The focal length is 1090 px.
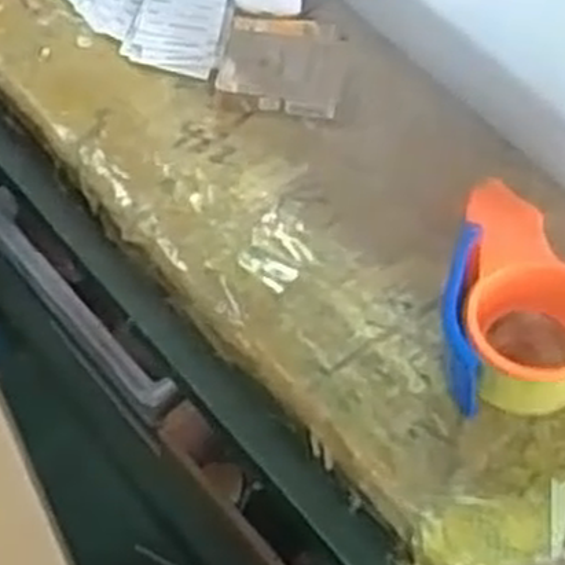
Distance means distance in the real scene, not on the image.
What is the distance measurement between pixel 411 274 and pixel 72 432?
899mm

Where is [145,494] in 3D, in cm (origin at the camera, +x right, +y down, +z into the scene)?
(-18.2, 28.1, 143.8)

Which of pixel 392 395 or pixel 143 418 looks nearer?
pixel 392 395

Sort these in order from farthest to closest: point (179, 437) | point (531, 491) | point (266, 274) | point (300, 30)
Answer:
point (179, 437)
point (300, 30)
point (266, 274)
point (531, 491)

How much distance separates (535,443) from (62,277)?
0.922 meters

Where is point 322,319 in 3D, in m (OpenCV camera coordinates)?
(0.025, 0.024, 0.694)

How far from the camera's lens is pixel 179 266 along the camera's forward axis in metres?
0.718

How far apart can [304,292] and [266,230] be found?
56 millimetres

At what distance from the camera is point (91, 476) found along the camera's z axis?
1.483 metres

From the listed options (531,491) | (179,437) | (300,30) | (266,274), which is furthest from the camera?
(179,437)

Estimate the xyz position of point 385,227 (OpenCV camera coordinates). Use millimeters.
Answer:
(69, -37, 740)

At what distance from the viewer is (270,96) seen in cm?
78.6

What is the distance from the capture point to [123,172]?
74.8 cm

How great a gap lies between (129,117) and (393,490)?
1.064 ft

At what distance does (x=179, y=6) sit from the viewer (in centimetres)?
83.0

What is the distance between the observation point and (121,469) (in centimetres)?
145.7

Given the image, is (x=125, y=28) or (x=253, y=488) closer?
(x=125, y=28)

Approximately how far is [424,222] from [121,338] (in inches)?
27.47

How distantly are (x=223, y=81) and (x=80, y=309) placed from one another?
2.337 ft

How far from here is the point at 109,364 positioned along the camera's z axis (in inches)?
55.59

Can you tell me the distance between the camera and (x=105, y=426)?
147.3 cm

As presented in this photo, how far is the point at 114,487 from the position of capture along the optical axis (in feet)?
4.814
